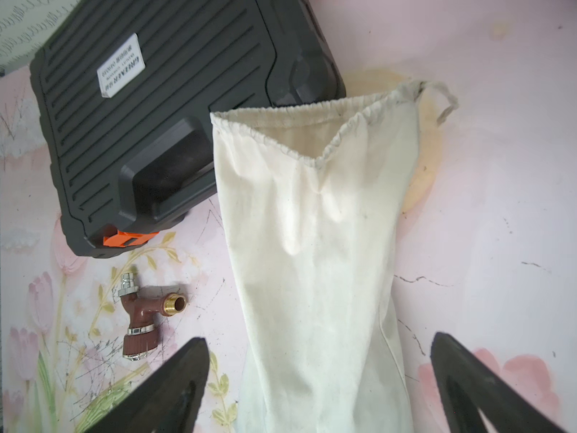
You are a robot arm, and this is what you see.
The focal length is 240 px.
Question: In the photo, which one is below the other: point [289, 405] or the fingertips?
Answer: Point [289, 405]

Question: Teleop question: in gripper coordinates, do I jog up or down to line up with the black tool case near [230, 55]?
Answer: Up

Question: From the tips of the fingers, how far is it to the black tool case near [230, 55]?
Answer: Roughly 228 mm

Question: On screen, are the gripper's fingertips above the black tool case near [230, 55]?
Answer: No

